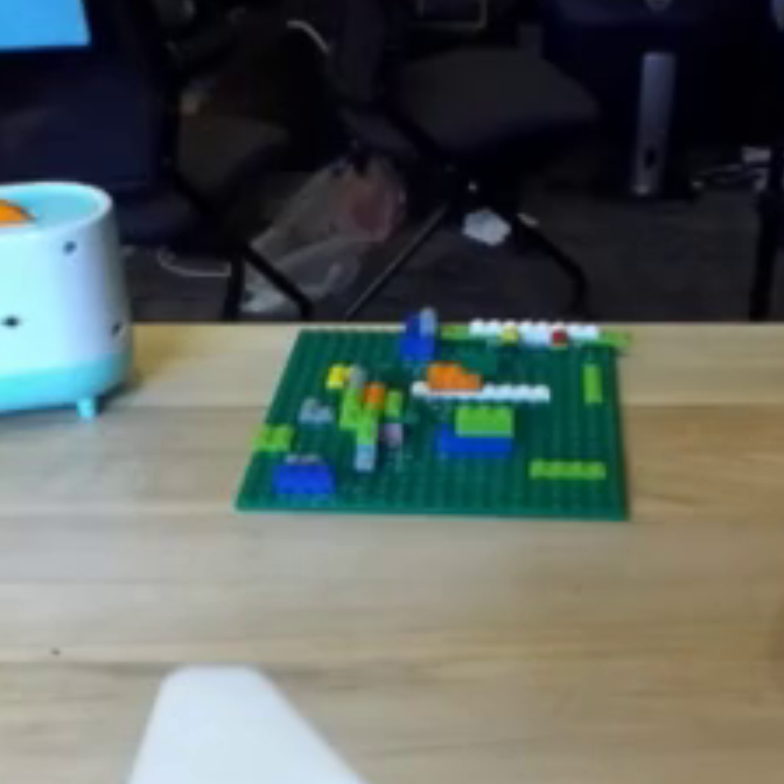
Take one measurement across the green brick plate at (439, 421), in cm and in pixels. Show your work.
Actual size ≈ 16.1 cm
Edge pixels: (266, 409), (620, 420)
Apparent size = √((620 − 266)² + (420 − 409)²) = 354 px
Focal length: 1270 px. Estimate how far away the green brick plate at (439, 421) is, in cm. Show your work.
Depth = focal length × actual size ÷ apparent size = 1270 × 16.1 ÷ 354 = 57.8 cm
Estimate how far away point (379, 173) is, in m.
2.594
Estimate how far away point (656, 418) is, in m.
0.588
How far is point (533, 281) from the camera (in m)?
2.772
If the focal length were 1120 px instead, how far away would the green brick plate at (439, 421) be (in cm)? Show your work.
Depth = focal length × actual size ÷ apparent size = 1120 × 16.1 ÷ 354 = 50.9 cm
